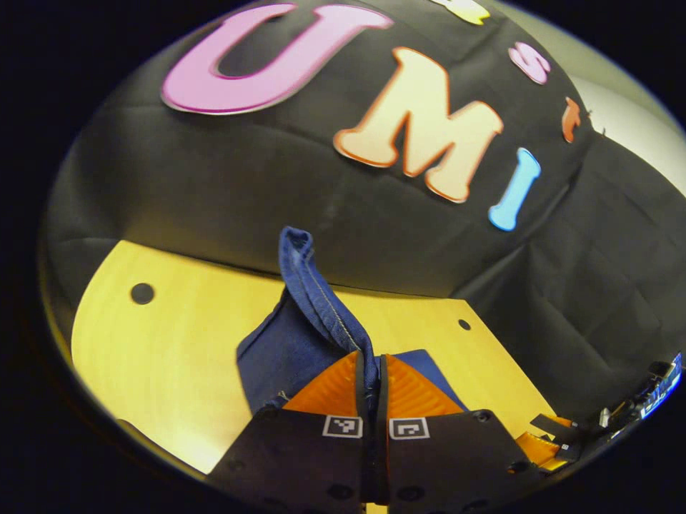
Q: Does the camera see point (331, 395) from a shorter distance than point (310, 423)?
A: No.
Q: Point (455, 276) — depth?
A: Approximately 26.1 inches.
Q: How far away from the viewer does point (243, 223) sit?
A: Approximately 14.6 inches.
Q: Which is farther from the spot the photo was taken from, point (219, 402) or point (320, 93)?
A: Point (320, 93).
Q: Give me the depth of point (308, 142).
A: Approximately 11.9 inches.
